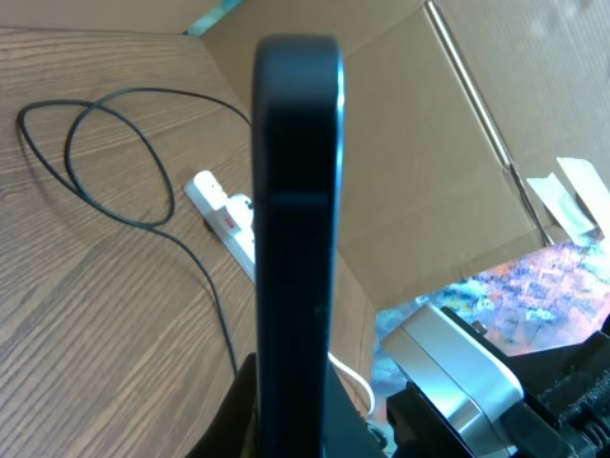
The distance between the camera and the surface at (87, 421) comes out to 34.6 cm.
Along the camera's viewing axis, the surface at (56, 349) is 35.1 cm out.
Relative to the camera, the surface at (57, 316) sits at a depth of 36.5 cm.
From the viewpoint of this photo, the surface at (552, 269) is 101.0 cm away.
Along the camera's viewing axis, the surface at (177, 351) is 46.3 cm out.
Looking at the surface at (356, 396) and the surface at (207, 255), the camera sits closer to the surface at (207, 255).
